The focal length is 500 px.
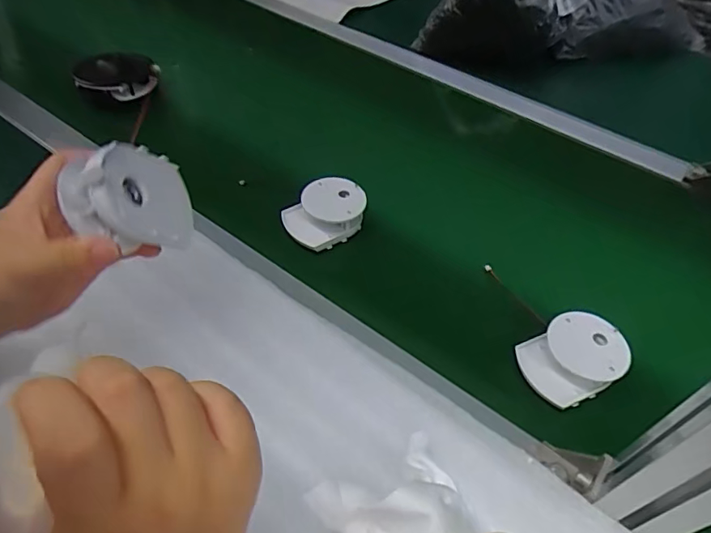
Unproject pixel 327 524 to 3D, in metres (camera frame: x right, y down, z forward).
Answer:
(-0.018, 0.164, 0.318)

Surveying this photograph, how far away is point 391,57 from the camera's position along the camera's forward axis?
2.520 feet

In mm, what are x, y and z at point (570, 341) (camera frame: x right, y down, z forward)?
(177, 62, 412)

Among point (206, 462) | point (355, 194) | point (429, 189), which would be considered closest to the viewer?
point (206, 462)

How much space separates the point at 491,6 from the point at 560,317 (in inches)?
19.73

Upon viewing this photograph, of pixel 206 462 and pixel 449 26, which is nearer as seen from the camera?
pixel 206 462

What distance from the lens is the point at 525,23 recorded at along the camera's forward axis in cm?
69.0

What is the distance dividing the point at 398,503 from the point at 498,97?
571mm

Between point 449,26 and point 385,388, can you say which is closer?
point 385,388

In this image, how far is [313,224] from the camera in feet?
1.625

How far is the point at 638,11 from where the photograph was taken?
2.434ft

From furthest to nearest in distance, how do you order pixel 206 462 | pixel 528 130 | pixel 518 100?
pixel 528 130 → pixel 518 100 → pixel 206 462

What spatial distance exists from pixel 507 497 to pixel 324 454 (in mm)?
124

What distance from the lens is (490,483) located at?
33.1cm

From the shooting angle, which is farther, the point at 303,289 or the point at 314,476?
the point at 303,289

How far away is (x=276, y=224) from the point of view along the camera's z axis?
0.555m

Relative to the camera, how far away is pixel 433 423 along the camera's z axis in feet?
1.184

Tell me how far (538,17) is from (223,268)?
54.5 cm

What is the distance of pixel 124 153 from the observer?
1.030ft

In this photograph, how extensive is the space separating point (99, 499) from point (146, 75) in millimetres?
601

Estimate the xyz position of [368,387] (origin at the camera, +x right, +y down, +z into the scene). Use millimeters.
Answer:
(10, 94, 387)

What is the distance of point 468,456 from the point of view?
1.118 ft

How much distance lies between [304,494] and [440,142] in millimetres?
746
